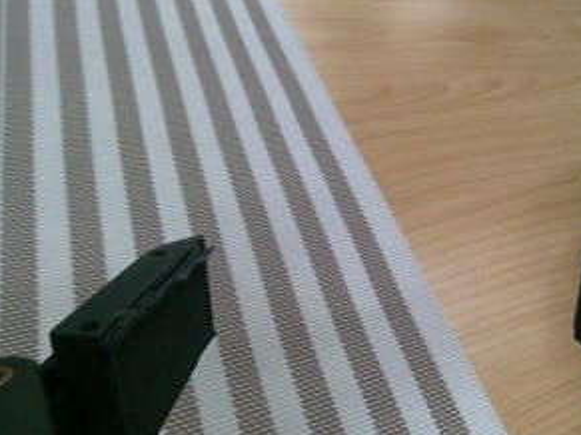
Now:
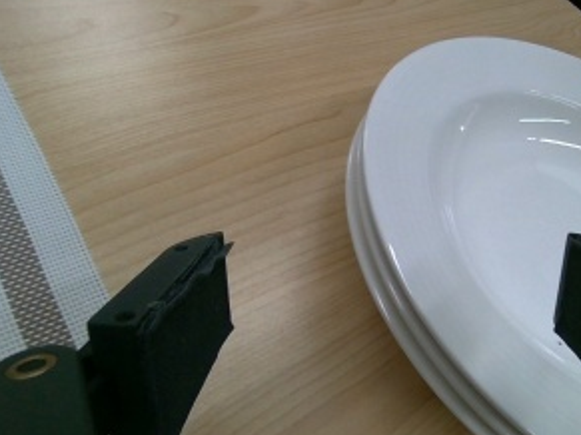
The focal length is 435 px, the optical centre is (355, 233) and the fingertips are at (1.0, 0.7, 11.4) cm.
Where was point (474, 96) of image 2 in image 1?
out of view
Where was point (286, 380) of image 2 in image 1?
[557, 395]
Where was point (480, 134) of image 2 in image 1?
out of view
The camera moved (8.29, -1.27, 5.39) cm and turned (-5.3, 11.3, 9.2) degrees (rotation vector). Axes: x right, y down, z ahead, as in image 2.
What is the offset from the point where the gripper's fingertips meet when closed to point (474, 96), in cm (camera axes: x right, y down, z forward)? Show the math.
Match in image 1: out of view, so can't triangulate
Estimated depth ~ 19.6 cm
Right of the camera = (x - centre x) * depth / focal length = (474 - 355) * 19.6 / 435 = 5.4 cm
Down from the camera = (y - centre y) * depth / focal length = (96 - 233) * 19.6 / 435 = -6.2 cm
Offset = (right, down, depth) - fingertips = (5.4, -6.2, 19.6) - (1.0, 0.7, 11.4) = (4.4, -6.9, 8.2) cm
Would closing now pinch that exact spot? no
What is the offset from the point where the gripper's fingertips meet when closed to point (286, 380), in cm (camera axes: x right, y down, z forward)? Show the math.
Match in image 1: (557, 395)
Lens distortion: small
With the camera's turn undone = (557, 395) rotated by (5.3, -11.3, -9.2) degrees = (474, 317)
Disparity in x = 474 - 286 = 188 px
Pixels from centre = 474 - 355 = 119 px
Depth = (focal length * move right - pixels from centre * move ahead) / disparity = (435 * 8.29 - 119 * 5.39) / 188 = (3606.15 - 641.41) / 188 = 2964.74 / 188 = 15.8 cm
Right of the camera = (x - centre x) * depth / focal length = (286 - 355) * 15.8 / 435 = -2.5 cm
Down from the camera = (y - centre y) * depth / focal length = (380 - 233) * 15.8 / 435 = 5.3 cm
Offset = (right, down, depth) - fingertips = (-2.5, 5.3, 15.8) - (1.0, 0.7, 11.4) = (-3.5, 4.6, 4.4) cm
Would closing now pinch that exact spot? no
